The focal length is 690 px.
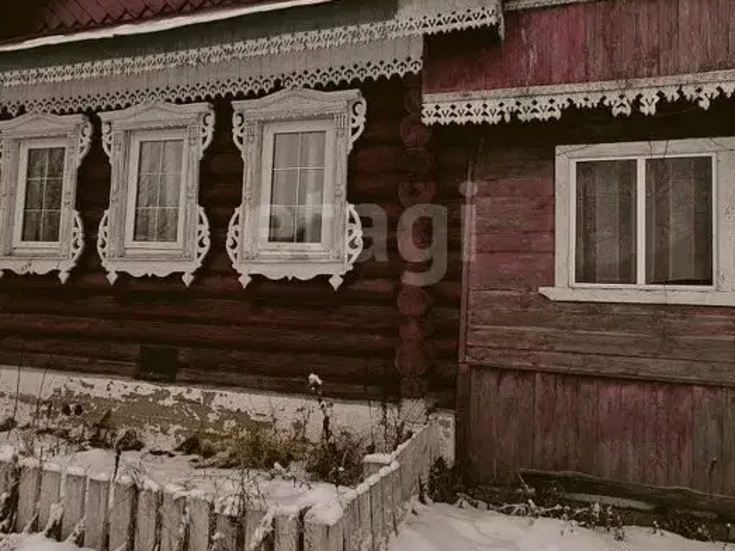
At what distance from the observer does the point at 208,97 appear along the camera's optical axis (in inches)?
305

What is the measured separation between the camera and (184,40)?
279 inches

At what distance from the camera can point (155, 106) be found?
25.8 ft

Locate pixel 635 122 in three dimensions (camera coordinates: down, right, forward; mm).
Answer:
(-1297, 2265, 5806)

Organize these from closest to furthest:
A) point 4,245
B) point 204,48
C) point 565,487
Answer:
point 565,487, point 204,48, point 4,245

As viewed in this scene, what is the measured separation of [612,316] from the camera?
19.2 ft

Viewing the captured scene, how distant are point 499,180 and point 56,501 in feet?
14.1

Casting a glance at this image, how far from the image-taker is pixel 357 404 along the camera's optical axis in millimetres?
6694

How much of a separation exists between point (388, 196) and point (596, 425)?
9.28 feet

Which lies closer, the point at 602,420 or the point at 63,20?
the point at 602,420

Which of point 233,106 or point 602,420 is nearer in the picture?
point 602,420

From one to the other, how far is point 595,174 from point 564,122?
53 cm

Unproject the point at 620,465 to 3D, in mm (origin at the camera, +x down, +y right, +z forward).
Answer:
(1523, 2041, 5727)

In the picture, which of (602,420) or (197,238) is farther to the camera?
(197,238)

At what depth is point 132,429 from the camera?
25.2 ft

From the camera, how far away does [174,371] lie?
25.7ft

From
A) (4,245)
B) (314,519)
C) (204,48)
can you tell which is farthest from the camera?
(4,245)

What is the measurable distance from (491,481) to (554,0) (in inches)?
161

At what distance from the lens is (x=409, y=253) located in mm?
6526

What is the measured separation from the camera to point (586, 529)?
5171 millimetres

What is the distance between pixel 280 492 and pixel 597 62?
418cm

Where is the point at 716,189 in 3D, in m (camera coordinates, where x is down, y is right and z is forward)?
(-0.70, 2.80, 5.57)

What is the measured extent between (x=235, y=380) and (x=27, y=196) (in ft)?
12.5
